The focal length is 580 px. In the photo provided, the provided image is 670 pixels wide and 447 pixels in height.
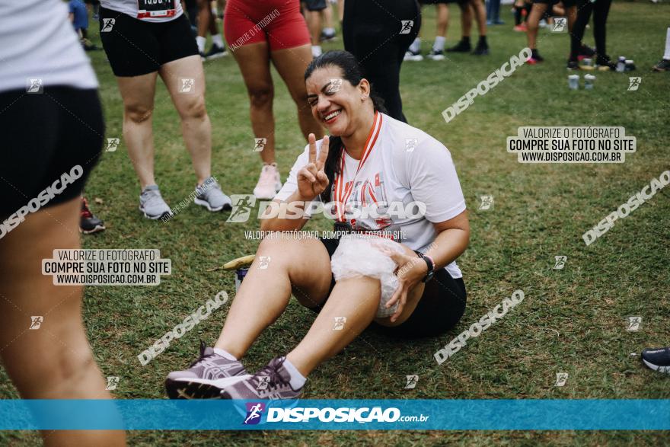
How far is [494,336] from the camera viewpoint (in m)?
2.26

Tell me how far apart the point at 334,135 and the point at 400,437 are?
3.61 feet

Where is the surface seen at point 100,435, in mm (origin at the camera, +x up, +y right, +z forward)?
(-412, -456, 1133)

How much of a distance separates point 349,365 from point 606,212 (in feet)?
6.20

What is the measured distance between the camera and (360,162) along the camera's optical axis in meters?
2.15

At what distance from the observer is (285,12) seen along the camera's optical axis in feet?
10.7

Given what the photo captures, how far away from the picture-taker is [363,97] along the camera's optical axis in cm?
219

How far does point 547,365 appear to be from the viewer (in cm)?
206

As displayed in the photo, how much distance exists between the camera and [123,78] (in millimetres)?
3141

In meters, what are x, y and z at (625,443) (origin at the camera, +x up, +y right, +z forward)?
(-0.63, 0.83, 1.67)

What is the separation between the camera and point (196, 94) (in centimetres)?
326

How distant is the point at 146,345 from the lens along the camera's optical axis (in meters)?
2.28

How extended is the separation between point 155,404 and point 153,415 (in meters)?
0.06

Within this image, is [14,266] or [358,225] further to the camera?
[358,225]

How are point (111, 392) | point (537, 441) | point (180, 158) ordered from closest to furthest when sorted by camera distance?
point (537, 441), point (111, 392), point (180, 158)

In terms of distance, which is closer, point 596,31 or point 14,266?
point 14,266

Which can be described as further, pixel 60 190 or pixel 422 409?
pixel 422 409

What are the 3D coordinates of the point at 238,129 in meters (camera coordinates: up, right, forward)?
(0.80, -0.82, 4.95)

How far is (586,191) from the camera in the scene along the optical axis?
11.4 feet

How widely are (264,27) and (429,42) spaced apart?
6.12m

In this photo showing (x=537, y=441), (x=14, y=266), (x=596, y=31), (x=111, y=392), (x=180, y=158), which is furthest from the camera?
(x=596, y=31)

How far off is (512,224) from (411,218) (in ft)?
4.15

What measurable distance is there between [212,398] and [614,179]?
9.61ft
